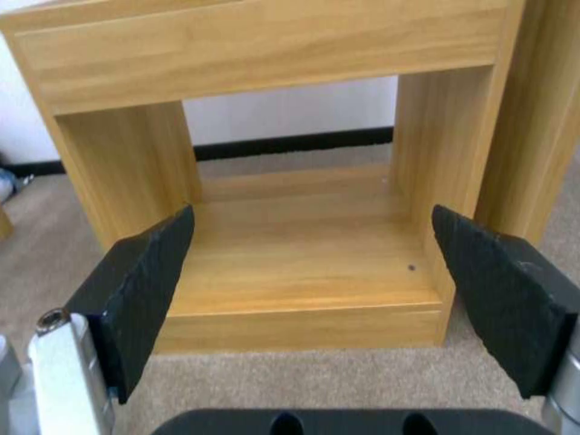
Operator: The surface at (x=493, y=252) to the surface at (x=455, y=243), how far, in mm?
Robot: 19 millimetres
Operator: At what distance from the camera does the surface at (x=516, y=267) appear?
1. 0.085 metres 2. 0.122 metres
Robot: 1
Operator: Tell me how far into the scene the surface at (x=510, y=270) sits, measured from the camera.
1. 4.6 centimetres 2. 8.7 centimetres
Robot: 2
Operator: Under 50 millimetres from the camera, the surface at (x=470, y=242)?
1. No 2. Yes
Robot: 1
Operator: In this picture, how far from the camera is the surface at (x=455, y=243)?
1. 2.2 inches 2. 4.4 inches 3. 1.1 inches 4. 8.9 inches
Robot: 2
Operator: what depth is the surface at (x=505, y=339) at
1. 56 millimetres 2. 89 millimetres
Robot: 2
